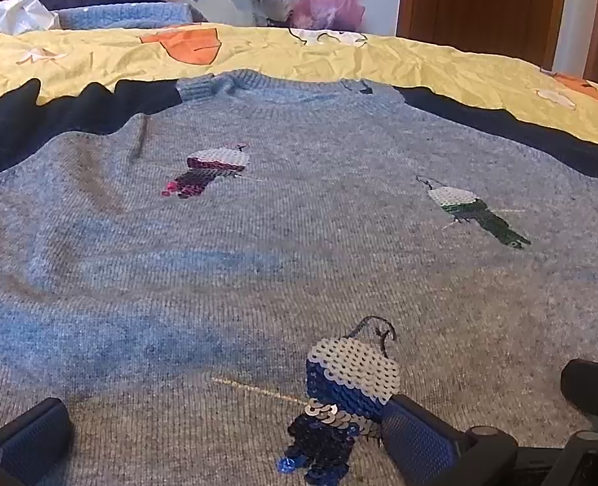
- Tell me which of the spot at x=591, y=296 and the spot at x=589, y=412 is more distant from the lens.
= spot at x=591, y=296
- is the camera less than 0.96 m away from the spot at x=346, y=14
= no
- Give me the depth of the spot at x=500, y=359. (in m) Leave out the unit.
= 0.165
